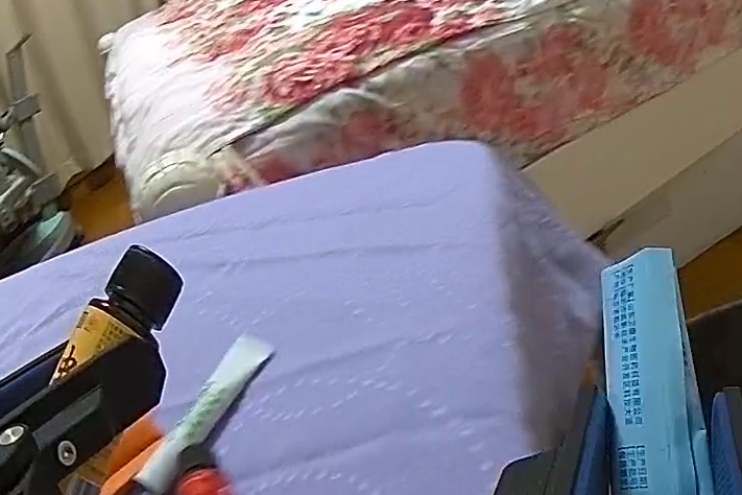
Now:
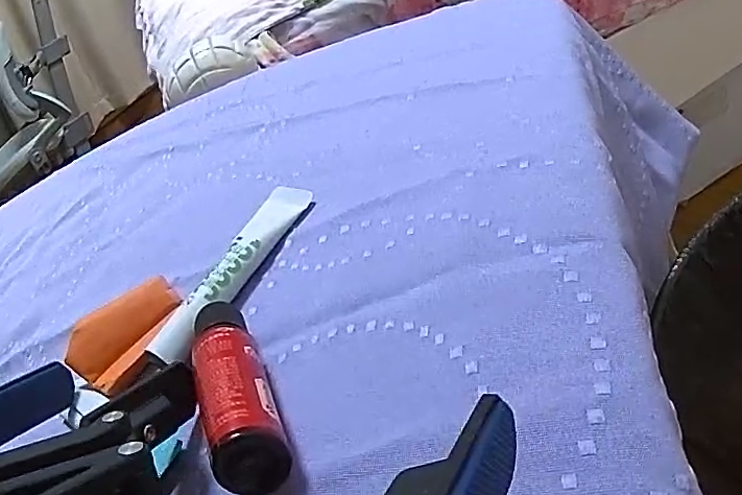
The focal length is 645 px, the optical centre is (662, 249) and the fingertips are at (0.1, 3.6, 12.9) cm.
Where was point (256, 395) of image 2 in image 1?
out of view
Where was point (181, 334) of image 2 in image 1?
[164, 468]
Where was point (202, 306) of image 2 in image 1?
[183, 446]
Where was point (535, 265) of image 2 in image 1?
[450, 436]
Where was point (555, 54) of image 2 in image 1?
[480, 218]
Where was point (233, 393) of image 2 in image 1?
out of view
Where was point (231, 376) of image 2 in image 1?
out of view
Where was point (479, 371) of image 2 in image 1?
out of view
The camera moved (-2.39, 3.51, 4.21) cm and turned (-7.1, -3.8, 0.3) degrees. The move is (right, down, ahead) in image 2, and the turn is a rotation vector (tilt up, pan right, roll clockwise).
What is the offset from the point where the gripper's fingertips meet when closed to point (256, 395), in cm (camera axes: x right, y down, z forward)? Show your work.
In image 1: out of view, so can't triangulate
Depth by eye ≈ 14.7 cm
Right of the camera ≈ -11.0 cm
Down from the camera ≈ 4.0 cm
Offset = (right, down, depth) − fingertips = (-11.0, 4.0, 14.7) − (0.1, 3.6, 12.9) = (-11.1, 0.4, 1.8) cm
Is that point where the fingertips would close? no
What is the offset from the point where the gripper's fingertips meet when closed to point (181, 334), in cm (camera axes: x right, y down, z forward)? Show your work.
In image 1: (164, 468)
Lens distortion: too large to triangulate
Depth by eye ≈ 17.5 cm
Right of the camera ≈ -16.6 cm
Down from the camera ≈ 2.9 cm
Offset = (right, down, depth) − fingertips = (-16.6, 2.9, 17.5) − (0.1, 3.6, 12.9) = (-16.7, -0.7, 4.6) cm
Is that point where the fingertips would close? no
